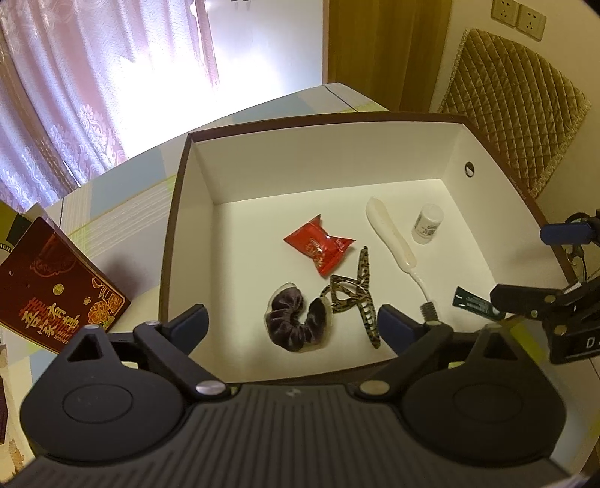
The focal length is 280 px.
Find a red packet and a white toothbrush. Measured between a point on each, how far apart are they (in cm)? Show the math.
Red packet: pixel (318, 247), depth ≈ 29.1 cm
White toothbrush: pixel (391, 236), depth ≈ 31.4 cm
Offset across the image ≈ 9.0 cm
Depth offset = 31.4 - 29.1 = 2.3 cm
Straight-line distance = √(offset across the image² + depth offset²) = √(9.0² + 2.3²) = 9.3 cm
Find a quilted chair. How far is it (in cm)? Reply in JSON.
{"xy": [513, 105], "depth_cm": 52.2}
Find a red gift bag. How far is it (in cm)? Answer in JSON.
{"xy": [56, 292], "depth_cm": 17.7}
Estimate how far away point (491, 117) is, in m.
0.606
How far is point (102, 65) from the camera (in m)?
0.806
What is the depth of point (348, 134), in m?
0.297
